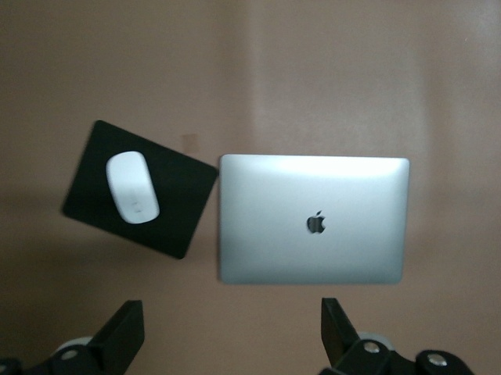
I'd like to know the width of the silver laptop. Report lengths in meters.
around 0.208 meters
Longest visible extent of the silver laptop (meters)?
around 0.304 meters
